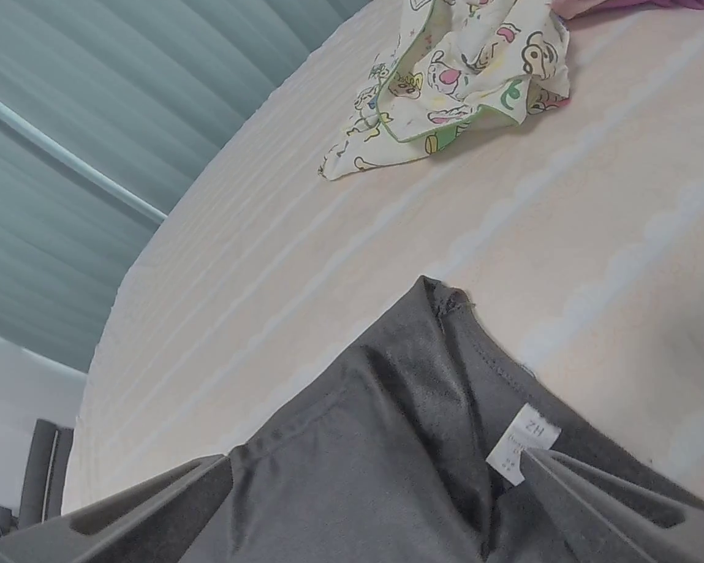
The distance from the camera to point [163, 380] is 16 inches.
In this photo, of point [635, 400] and point [384, 339], the more distant one is point [384, 339].
The range from the camera to point [489, 83] is 7 inches.
The distance separating point [377, 238] and point [464, 441] is roughly 6 inches.
The straight-line distance between point [424, 557] and point [163, 380] is 17 inches.
Along the camera's viewing axis, point [464, 441] is 5 inches out.
Comparing how far point [424, 557] and point [377, 238] are from the camera, the nearer is point [424, 557].
From point [635, 400] to point [384, 339] it is 5 inches.
